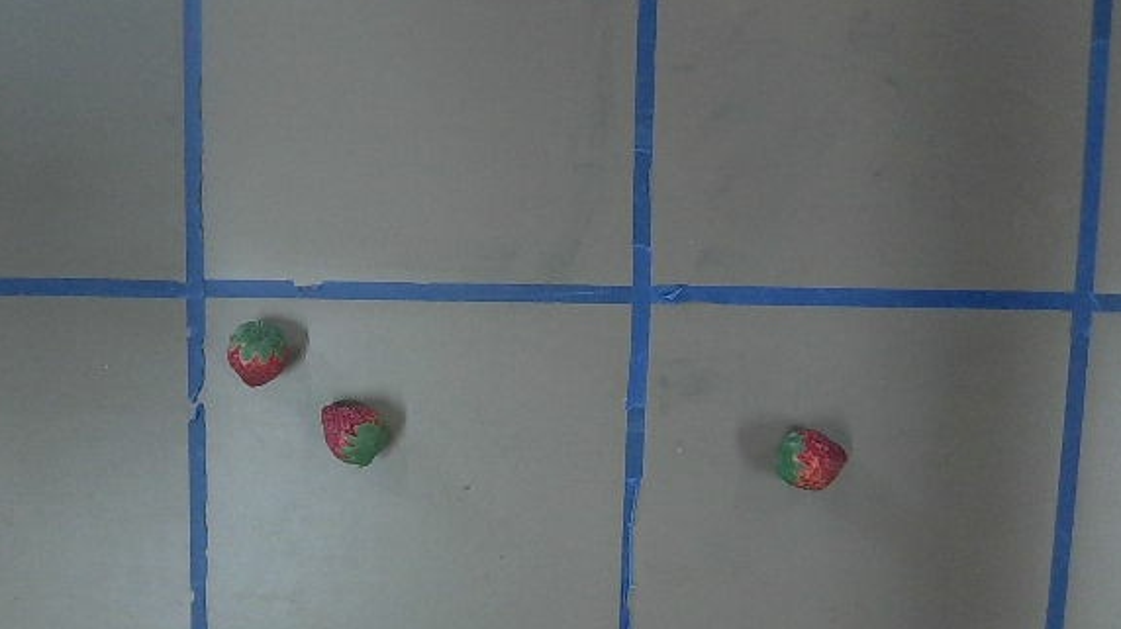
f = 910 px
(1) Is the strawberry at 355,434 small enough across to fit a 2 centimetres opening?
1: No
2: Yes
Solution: 1
